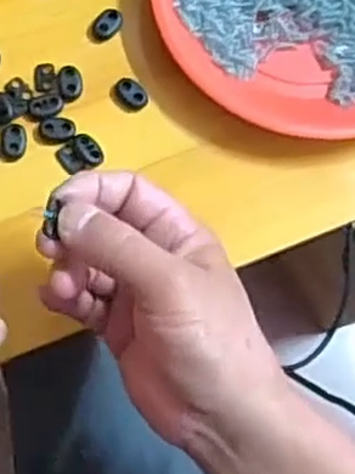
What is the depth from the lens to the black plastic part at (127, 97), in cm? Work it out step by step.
Opposite edges: (111, 95), (147, 95)
True size across the line of sight ≈ 2.2 cm
Size in pixels = 147 - 111 = 36 px
Focal length ≈ 770 px
Distance from the camera = focal length * true size / size in pixels = 770 * 2.2 / 36 = 47.1 cm
